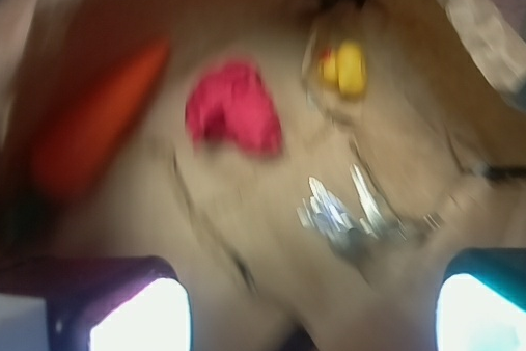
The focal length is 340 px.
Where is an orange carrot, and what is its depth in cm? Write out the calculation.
Pixel: (90, 129)
Opposite edges: (41, 188), (164, 42)
Span in the image = √((164 − 41)² + (188 − 42)²) = 191 px
Real span ≈ 10.3 cm
Depth = focal length × real span / span in the image = 340 × 10.3 / 191 = 18.3 cm
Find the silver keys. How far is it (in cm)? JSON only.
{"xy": [344, 210], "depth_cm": 21.7}
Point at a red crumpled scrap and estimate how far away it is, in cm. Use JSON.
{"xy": [233, 108], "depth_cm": 17.7}
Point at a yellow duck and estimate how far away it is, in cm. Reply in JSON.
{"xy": [341, 69], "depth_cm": 20.9}
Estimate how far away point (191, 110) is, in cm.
18.2
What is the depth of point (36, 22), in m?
0.109
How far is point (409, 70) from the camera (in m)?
0.236
